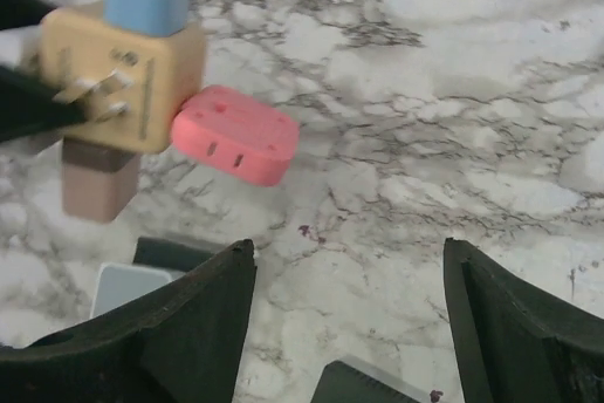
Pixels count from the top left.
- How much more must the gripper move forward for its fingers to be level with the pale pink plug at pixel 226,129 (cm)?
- The forward offset of the pale pink plug at pixel 226,129 from the gripper's fingertips along the gripper's pointing direction is 7.7 centimeters.
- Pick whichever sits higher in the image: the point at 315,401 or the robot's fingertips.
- In the image, the robot's fingertips appear higher than the point at 315,401.
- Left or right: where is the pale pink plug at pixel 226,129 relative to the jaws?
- To line up with the pale pink plug at pixel 226,129, the gripper must shift left.
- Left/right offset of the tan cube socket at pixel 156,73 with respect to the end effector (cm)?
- Centering the tool tip on the tan cube socket at pixel 156,73 calls for a sideways translation of 8.7 centimeters left.
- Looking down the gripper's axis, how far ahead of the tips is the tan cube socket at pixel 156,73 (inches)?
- The fingertips would come level with the tan cube socket at pixel 156,73 after a forward move of 3.4 inches.
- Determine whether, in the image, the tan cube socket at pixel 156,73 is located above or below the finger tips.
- The tan cube socket at pixel 156,73 appears above the finger tips in the image.
